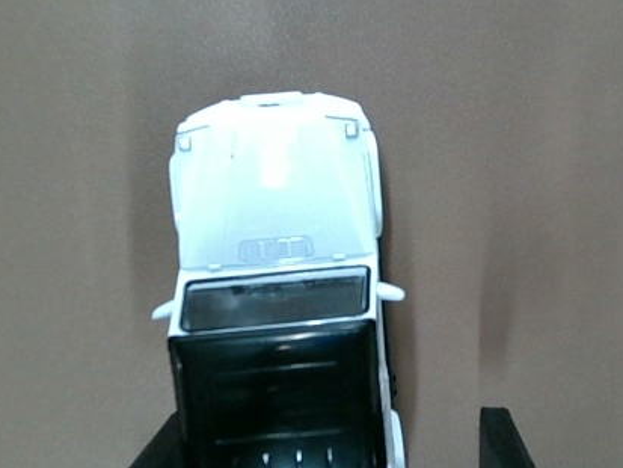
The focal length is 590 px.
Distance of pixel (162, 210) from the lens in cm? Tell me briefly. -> The depth of pixel (162, 210) is 16.9 centimetres.
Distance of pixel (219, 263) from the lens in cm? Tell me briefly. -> The depth of pixel (219, 263) is 13.7 centimetres.
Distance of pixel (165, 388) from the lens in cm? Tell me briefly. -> The depth of pixel (165, 388) is 17.6 centimetres.
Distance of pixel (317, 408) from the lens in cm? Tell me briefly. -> The depth of pixel (317, 408) is 12.0 centimetres.
